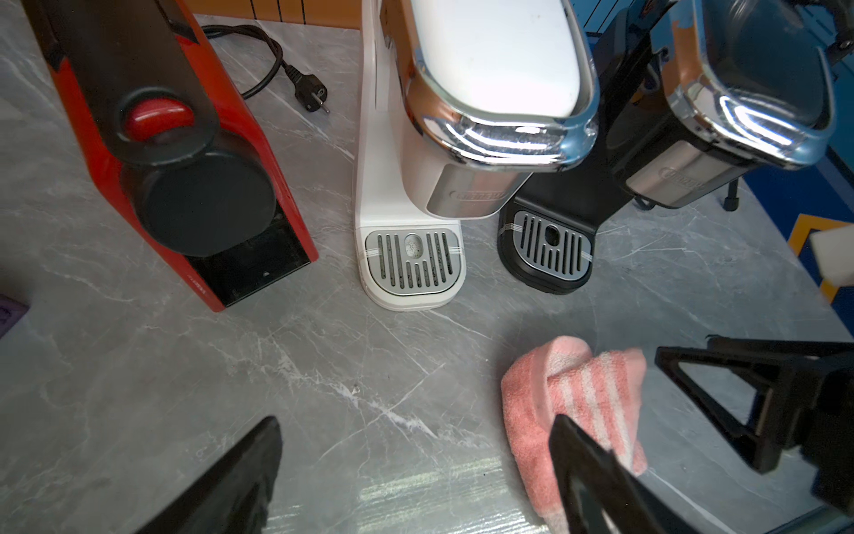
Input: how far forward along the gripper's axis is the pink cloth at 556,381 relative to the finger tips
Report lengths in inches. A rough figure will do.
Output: Estimated 5 in.
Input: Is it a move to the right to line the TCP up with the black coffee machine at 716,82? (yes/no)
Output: yes
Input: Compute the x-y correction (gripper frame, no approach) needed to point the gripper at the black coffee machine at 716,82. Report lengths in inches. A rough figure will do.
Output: Go 6 in to the right and 4 in up.
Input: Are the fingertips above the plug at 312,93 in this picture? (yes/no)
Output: No.
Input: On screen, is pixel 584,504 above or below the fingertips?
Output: In the image, pixel 584,504 is below the fingertips.
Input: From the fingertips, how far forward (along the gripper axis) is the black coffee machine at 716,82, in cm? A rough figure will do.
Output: Still 13 cm.
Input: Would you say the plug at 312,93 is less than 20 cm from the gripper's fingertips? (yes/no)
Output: no
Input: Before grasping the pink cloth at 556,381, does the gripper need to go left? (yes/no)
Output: no
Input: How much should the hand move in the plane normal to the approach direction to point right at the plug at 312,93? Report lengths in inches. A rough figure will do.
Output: Aligning the claw with the plug at 312,93 in the gripper's own frame takes 5 in to the left and 4 in up.
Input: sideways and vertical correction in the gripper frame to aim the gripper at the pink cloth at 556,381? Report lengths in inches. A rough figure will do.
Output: In the gripper's own frame, pointing the fingers straight at the pink cloth at 556,381 calls for a shift of 5 in to the right and 4 in down.
